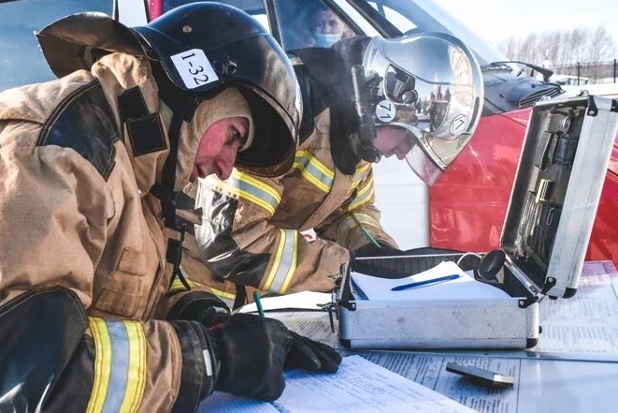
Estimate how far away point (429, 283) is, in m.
1.883
